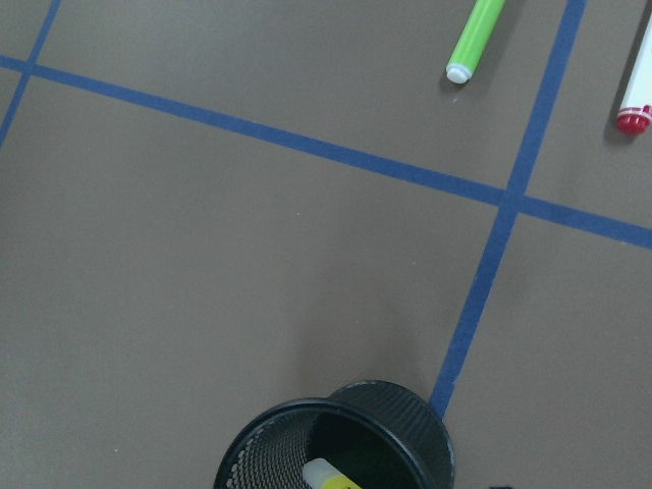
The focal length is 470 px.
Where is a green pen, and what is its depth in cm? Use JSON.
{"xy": [460, 70], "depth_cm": 27.0}
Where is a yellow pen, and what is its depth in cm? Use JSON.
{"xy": [320, 474], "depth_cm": 23.7}
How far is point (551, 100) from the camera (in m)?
0.261
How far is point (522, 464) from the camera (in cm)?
23.8
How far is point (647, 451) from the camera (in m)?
0.222
